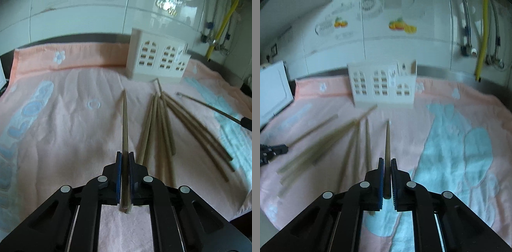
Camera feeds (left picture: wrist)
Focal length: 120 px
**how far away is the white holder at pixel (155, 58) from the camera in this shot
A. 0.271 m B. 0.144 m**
A

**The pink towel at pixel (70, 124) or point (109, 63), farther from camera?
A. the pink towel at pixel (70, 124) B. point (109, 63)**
B

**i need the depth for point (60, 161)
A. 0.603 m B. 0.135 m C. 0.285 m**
B

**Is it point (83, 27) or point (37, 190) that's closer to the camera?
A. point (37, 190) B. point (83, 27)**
A

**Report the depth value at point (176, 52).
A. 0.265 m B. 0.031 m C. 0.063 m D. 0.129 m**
A

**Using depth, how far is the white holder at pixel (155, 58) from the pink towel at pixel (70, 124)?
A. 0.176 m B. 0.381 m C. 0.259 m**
C

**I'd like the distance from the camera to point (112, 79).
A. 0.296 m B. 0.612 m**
A

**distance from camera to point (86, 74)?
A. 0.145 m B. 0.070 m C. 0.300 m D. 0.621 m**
C

